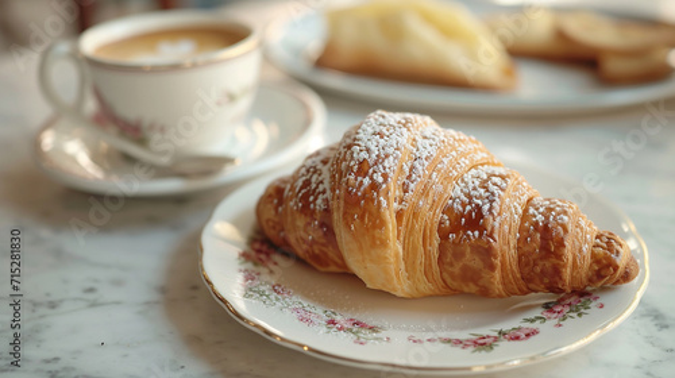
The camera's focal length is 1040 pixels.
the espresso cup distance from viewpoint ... 0.523 m
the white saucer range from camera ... 0.521 m
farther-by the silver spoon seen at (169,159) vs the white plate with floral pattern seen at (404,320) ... 0.122 m
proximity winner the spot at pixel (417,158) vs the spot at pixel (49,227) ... the spot at pixel (417,158)
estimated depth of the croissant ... 0.417 m
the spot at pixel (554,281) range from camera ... 0.407 m
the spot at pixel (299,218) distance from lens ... 0.439 m
